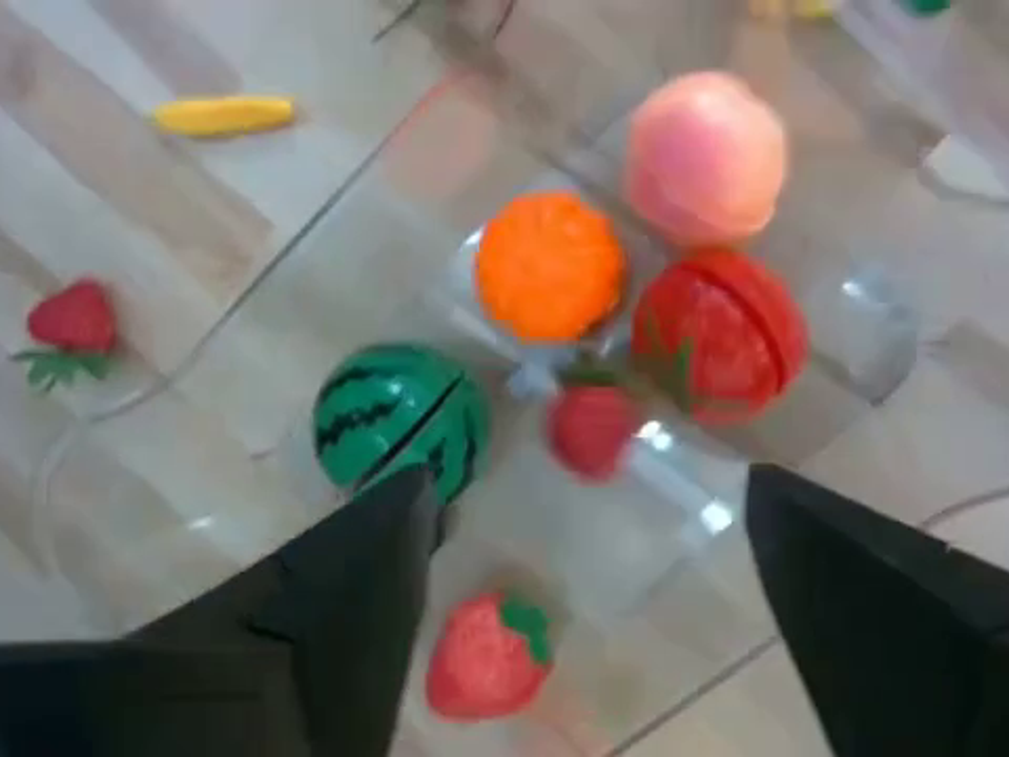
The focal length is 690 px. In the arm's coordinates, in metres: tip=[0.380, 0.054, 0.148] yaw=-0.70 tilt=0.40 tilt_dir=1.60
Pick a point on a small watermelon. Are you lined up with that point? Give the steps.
Small watermelon: at (396, 421)
Going straight down, the gripper lands at: (673, 413)
Error right in the image ≈ -0.085 m
Error up in the image ≈ -0.003 m
Image right, in the arm's axes = (cos(yaw), sin(yaw)) = (cos(-0.70), sin(-0.70)) = (0.765, -0.644)
Image up, in the arm's axes = (-sin(yaw), cos(yaw)) = (0.644, 0.765)
Move = error right × image right + error up × image up = -0.085 × (0.765, -0.644) + (-0.003) × (0.644, 0.765) = (-0.067, 0.052) m
Goal = tip + move = (0.380, 0.054) + (-0.067, 0.052) = (0.313, 0.106) m
Distance to move = √((-0.067)² + 0.052²) = 0.085 m
Lined up (within 0.02 m)? 0.085 ≥ 0.02, so no
